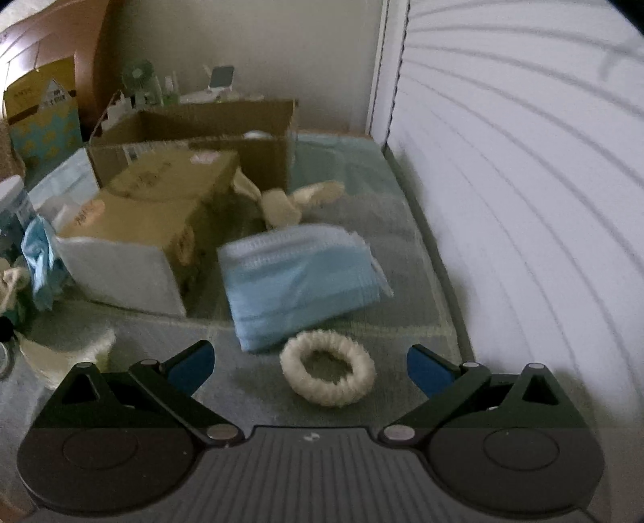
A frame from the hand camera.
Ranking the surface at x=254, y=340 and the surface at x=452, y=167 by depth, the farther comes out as the surface at x=452, y=167.
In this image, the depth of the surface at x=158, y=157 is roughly 210 mm.
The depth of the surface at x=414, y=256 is 228 mm.
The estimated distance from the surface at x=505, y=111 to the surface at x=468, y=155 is 58 mm.
